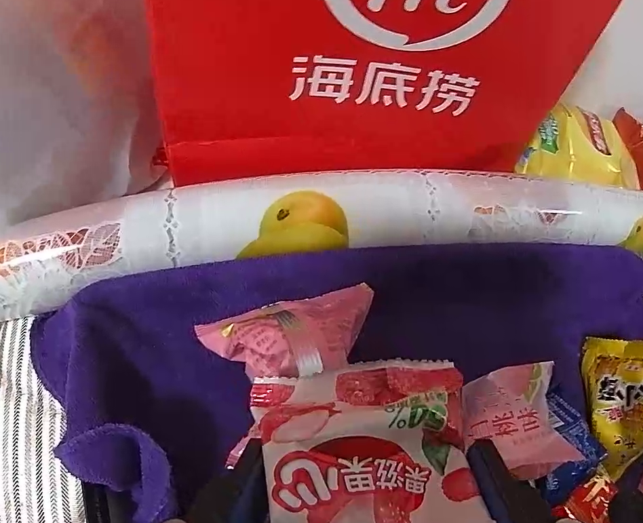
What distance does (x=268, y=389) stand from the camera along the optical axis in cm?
12.0

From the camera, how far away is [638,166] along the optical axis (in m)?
0.329

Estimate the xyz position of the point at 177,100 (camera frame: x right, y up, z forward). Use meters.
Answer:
(-0.072, 0.083, 0.189)

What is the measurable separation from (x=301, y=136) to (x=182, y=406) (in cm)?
15.1

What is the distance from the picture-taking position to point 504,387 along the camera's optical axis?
161mm

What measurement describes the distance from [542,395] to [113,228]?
0.204m

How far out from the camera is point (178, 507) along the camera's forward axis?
13.4 cm

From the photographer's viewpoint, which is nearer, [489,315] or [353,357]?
[353,357]

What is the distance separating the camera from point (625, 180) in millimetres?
301

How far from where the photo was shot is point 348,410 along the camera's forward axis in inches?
4.20

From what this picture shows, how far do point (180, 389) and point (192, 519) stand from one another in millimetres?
115

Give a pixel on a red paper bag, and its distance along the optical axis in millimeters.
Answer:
(378, 7), 160 millimeters

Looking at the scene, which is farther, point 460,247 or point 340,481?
point 460,247

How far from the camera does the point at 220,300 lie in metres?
0.188

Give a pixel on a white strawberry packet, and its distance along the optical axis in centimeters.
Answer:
(378, 502), 8.5 centimeters

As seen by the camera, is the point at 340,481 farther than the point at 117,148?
No

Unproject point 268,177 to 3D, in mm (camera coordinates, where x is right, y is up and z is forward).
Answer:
(-25, 40, 193)

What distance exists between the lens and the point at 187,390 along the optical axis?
18.0cm

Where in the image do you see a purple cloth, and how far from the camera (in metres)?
(141, 359), 0.178 metres

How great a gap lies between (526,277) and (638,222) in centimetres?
11.3
